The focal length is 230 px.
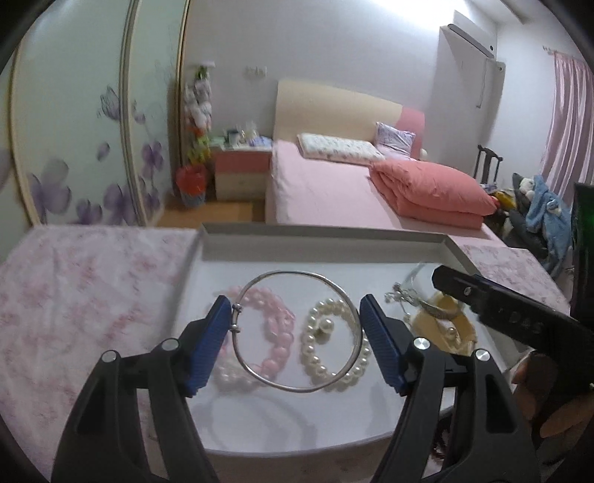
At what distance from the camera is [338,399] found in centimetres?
13.3

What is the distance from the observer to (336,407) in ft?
0.418

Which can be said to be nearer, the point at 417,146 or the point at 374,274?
the point at 374,274

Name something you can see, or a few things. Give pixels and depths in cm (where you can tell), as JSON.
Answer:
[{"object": "tray", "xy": [319, 245], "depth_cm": 25.1}, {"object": "pink bead bracelet", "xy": [273, 334]}]

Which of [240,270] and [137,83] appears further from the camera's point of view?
[137,83]

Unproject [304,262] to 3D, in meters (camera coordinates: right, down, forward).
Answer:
(0.009, 0.022, 0.247)

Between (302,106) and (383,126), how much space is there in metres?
0.752

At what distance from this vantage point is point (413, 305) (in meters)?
0.211

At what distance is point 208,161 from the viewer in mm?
1734

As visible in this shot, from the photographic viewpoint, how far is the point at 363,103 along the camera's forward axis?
172.0 centimetres

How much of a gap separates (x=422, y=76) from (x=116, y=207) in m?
2.805

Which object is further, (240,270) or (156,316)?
(240,270)

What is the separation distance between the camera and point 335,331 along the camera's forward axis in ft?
0.590

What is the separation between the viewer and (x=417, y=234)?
272 millimetres

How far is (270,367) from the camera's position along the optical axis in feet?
0.477

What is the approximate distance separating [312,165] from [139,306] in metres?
1.430

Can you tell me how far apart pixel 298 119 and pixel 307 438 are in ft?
6.684

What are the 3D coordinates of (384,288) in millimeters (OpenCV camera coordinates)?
(94, 49, 229)
